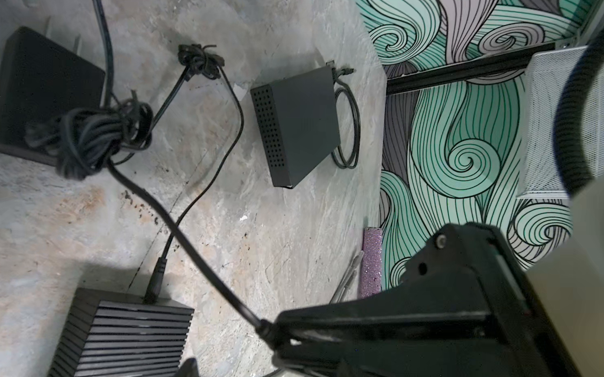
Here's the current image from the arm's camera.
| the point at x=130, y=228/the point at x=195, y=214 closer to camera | The point at x=130, y=228 |
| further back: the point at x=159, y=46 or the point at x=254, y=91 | The point at x=254, y=91 |
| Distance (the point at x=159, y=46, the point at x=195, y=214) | 5 inches |
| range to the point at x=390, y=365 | 4 inches |
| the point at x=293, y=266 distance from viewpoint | 14 inches |
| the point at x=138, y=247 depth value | 7 inches |
